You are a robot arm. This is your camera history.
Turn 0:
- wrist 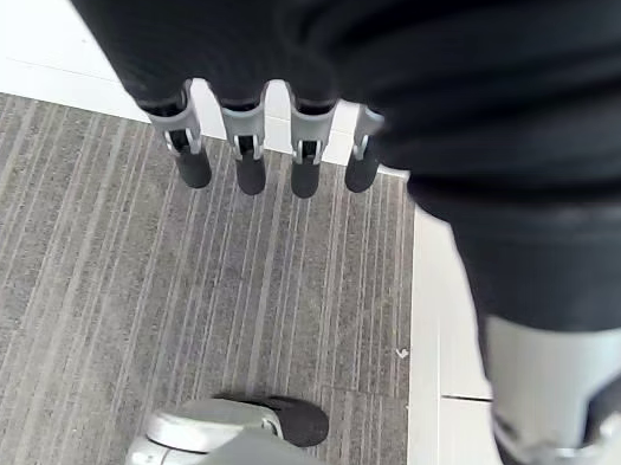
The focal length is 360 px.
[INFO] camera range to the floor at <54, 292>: 58.1 centimeters
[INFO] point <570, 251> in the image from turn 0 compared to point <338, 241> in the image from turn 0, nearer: point <570, 251> in the image from turn 0
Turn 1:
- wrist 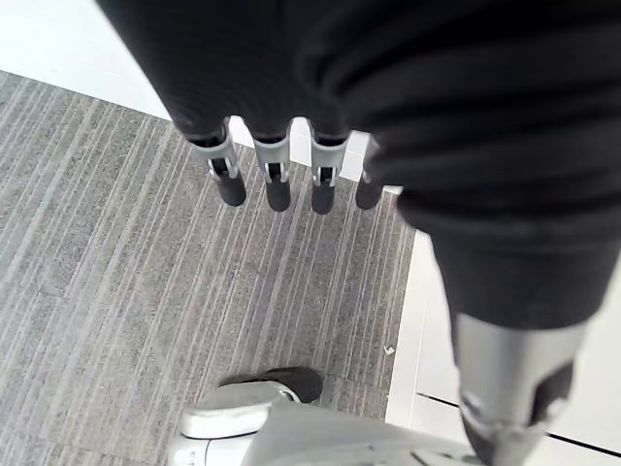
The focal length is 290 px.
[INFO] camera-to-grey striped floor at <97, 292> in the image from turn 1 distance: 55.4 centimeters
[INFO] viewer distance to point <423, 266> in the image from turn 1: 61.4 centimeters
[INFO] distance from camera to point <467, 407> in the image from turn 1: 10.4 centimeters
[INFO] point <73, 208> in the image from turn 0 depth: 62.2 centimeters
